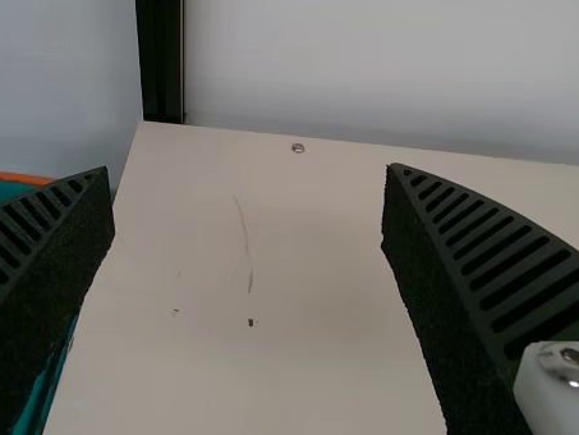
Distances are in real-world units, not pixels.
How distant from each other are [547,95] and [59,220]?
0.596 meters

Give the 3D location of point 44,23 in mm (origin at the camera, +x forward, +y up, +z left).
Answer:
(498, 202, 257)

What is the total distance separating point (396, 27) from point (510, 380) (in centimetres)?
49.3

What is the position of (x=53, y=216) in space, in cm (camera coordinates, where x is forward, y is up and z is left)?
(10.8, 0.0, 5.2)

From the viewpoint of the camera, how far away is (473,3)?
1.602ft

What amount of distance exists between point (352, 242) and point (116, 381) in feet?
0.765

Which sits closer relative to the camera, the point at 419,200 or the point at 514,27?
the point at 419,200

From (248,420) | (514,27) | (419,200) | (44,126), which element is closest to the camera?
(419,200)

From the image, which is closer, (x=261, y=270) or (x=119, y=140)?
(x=261, y=270)

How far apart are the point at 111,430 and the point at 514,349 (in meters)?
0.329

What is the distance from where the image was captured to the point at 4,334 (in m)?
0.087

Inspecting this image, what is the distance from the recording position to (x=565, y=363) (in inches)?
2.74

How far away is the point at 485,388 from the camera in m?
0.081

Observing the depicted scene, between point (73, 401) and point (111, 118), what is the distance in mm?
350

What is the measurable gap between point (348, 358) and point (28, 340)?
332 mm

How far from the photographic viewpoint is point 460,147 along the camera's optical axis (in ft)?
2.054

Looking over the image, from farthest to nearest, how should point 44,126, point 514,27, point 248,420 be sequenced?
point 44,126
point 514,27
point 248,420

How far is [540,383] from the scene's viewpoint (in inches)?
2.73

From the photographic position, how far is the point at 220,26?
507 millimetres

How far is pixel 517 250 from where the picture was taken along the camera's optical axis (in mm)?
96

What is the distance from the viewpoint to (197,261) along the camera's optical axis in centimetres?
43.7

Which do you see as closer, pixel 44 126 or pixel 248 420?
pixel 248 420

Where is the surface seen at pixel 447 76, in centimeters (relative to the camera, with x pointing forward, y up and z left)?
(55.1, 15.9, -17.8)
